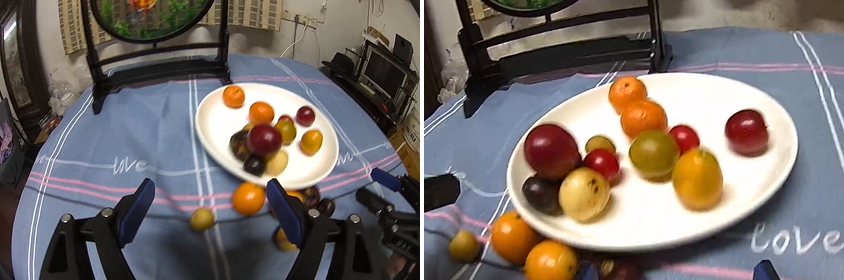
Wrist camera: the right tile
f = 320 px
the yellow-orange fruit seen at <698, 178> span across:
4 cm
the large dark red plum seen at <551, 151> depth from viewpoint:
21 cm
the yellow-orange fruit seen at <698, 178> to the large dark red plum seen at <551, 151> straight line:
10 cm
